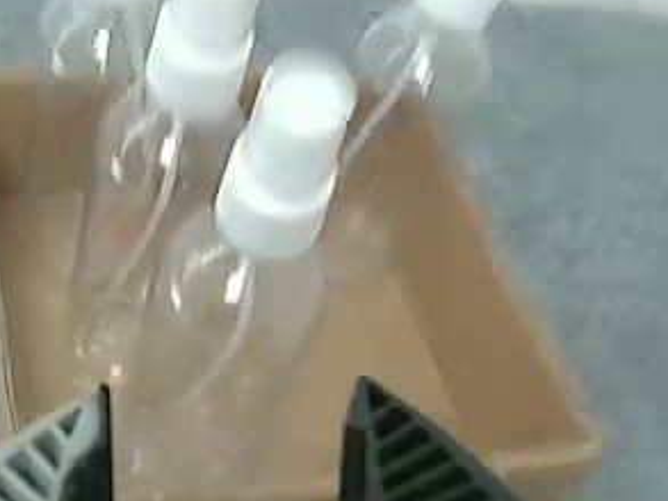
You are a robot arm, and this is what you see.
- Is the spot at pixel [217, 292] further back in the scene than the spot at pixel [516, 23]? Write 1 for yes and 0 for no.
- 0
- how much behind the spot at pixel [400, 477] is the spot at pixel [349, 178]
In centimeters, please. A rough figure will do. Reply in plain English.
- 31cm more distance.
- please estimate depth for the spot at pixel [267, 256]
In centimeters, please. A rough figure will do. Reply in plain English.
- Around 24cm.
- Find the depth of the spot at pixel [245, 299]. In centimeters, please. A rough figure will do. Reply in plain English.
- 25cm, roughly.
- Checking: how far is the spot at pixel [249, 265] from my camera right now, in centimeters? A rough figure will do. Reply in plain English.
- 25cm from the camera.
